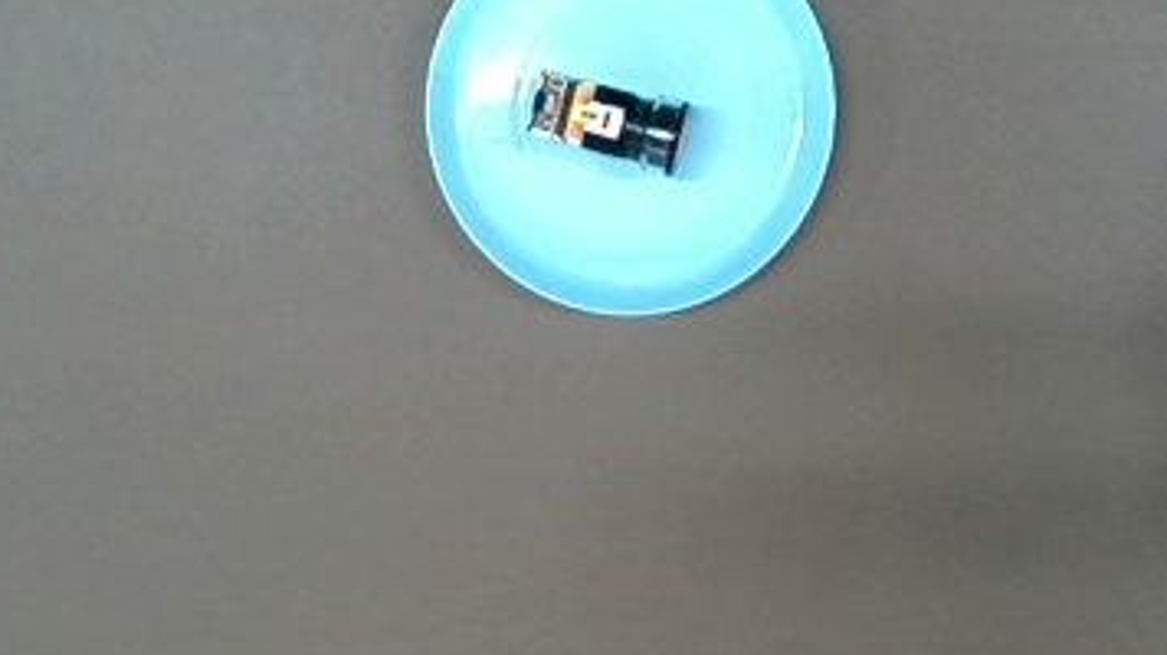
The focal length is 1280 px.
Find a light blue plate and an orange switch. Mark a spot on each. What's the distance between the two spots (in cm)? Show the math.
Light blue plate: pixel (722, 230), depth ≈ 59.3 cm
Orange switch: pixel (611, 129), depth ≈ 55.7 cm
Offset in the image plane ≈ 6.5 cm
Depth offset = 59.3 − 55.7 = 3.6 cm
Distance = √(offset in the image plane² + depth offset²) = √(6.5² + 3.6²) = 7.4 cm
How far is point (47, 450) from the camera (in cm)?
61.5
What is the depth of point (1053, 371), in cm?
60.8
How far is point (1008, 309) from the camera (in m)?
0.604
